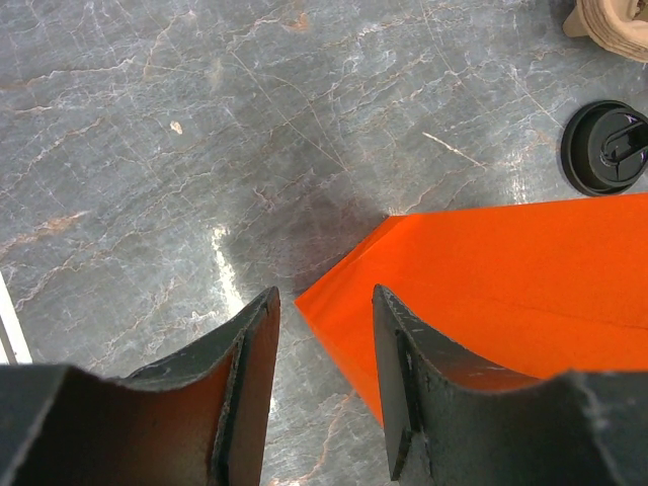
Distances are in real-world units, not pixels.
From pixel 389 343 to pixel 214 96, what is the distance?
267 mm

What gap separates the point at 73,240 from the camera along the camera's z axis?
0.978 ft

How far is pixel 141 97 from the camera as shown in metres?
0.297

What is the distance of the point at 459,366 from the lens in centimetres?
7.7

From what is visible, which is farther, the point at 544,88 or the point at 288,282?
the point at 544,88

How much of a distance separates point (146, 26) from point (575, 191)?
0.395m

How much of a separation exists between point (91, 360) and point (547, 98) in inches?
17.66

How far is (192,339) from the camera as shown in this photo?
32.2 cm

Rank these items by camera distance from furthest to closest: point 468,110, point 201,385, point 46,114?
point 468,110 → point 46,114 → point 201,385

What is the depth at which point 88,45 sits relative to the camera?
287mm

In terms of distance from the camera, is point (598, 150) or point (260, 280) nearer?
point (260, 280)

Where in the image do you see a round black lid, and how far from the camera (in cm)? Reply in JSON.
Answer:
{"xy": [604, 147], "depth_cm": 35.2}

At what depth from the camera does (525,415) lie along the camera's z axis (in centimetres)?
4.1

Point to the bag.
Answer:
[486, 285]

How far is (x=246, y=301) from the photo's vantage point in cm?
32.7

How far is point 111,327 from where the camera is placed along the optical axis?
310 mm

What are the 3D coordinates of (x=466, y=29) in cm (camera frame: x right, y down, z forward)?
(11.7, -18.4, 33.7)

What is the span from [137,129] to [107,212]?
0.220ft

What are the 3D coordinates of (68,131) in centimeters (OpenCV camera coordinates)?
(-19.3, -8.4, 29.0)
